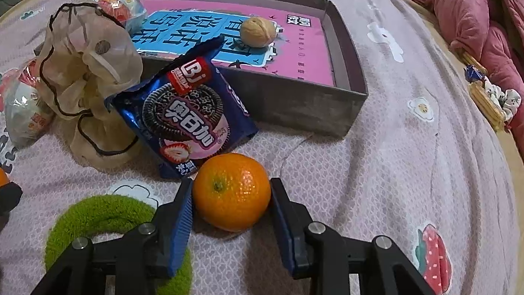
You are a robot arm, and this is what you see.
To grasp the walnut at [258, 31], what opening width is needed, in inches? 1.3 inches
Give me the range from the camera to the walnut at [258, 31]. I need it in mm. 189 millimetres
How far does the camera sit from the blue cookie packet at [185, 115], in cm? 11.4 centimetres
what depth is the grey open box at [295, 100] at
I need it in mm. 136 millimetres
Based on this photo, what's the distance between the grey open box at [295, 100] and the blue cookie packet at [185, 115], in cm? 6.7 centimetres
